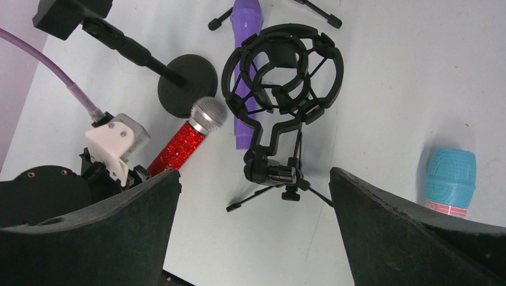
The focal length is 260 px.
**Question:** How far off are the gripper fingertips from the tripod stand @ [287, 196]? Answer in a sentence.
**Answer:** The tripod stand @ [287, 196] is 0.169 m away.

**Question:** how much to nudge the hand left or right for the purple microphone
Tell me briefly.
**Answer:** From here, 0.012 m to the left.

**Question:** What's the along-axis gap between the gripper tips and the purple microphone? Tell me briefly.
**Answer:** 0.300 m ahead.

